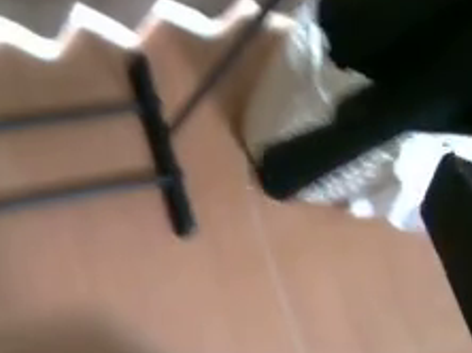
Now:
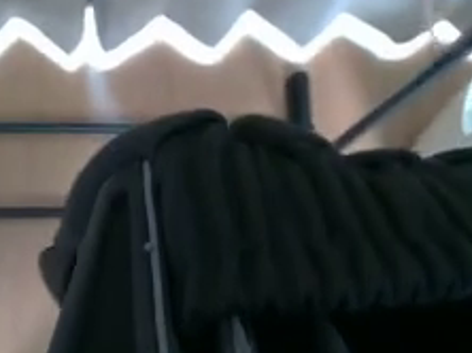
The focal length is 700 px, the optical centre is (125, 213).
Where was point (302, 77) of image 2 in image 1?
[142, 60]
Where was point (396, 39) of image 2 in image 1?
[210, 16]
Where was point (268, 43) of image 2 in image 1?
[103, 32]
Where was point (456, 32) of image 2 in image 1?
[254, 5]
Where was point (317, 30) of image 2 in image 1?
[146, 15]
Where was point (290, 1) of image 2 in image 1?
out of view
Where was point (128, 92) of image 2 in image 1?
out of view
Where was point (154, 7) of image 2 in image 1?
out of view
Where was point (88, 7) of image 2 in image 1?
out of view
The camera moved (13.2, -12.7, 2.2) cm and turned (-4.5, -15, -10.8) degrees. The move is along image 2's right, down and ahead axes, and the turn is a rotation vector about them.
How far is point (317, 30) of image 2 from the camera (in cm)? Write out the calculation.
Same point in image 1: (146, 15)
Lens distortion: small
Without the rotation = (146, 15) rotated by (4.5, 15, 10.8) degrees = (384, -32)
Shift in x = 384 - 317 = 67 px
Pixels from centre = 384 - 125 = 259 px
Depth = (focal length * move right - pixels from centre * move ahead) / shift = (700 * 13.2 - 259 * 2.2) / 67 = (9240 - 569.8) / 67 = 8670.2 / 67 = 129.4 cm
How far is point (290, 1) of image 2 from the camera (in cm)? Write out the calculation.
Same point in image 1: out of view, so can't triangulate
Depth: about 127.4 cm
